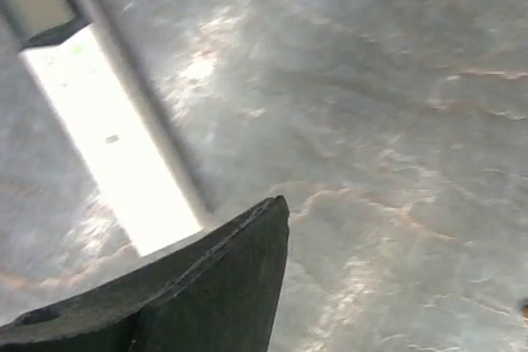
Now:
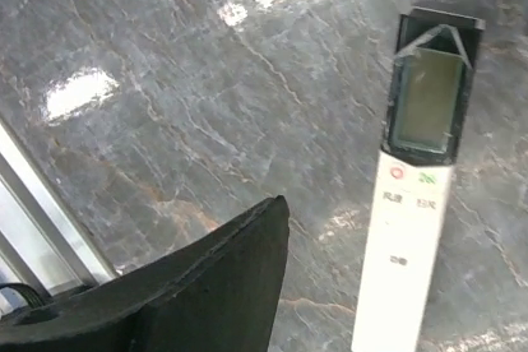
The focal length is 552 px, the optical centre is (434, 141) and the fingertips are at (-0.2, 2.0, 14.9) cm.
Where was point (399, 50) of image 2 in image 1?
out of view
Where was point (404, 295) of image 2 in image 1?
[141, 169]
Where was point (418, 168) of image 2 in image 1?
[63, 44]
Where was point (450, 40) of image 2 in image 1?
out of view
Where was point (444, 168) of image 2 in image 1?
[84, 30]
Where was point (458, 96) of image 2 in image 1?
out of view
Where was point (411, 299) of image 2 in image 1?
[149, 172]
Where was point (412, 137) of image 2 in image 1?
[39, 23]
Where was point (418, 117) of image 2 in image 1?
[30, 0]
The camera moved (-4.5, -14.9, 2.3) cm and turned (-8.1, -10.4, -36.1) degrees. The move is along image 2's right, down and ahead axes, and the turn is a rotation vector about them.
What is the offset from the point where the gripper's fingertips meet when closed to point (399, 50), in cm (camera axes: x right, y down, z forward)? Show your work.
Same point in image 1: out of view, so can't triangulate
Depth by eye ≈ 19.1 cm
Right of the camera = (x - centre x) · depth / focal length = (399 - 434) · 19.1 / 552 = -1.2 cm
Down from the camera = (y - centre y) · depth / focal length = (50 - 141) · 19.1 / 552 = -3.1 cm
From the fingertips = (right, down, depth) - fingertips = (-1.2, -3.1, 19.1) - (-0.2, 2.0, 14.9) = (-1.0, -5.1, 4.2) cm
Would the fingertips close on that exact spot? no
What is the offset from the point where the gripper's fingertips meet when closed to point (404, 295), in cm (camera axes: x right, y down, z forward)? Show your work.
Same point in image 1: (141, 169)
Lens distortion: small
Without the rotation = (141, 169) rotated by (8.1, 10.4, 36.1) degrees = (309, -44)
Shift in y = -44 - 295 = -339 px
Pixels from centre = -44 - 141 = -185 px
Depth = (focal length · move down - pixels from centre · move ahead) / shift = (552 · (-14.9) - (-185) · 2.3) / (-339) = (-8224.8 - (-425.5)) / (-339) = -7799.3 / (-339) = 23.0 cm
Right of the camera = (x - centre x) · depth / focal length = (404 - 434) · 23.0 / 552 = -1.2 cm
Down from the camera = (y - centre y) · depth / focal length = (295 - 141) · 23.0 / 552 = 6.4 cm
From the fingertips = (right, down, depth) - fingertips = (-1.2, 6.4, 23.0) - (-0.2, 2.0, 14.9) = (-1.0, 4.4, 8.1) cm
Would the fingertips close on that exact spot? no
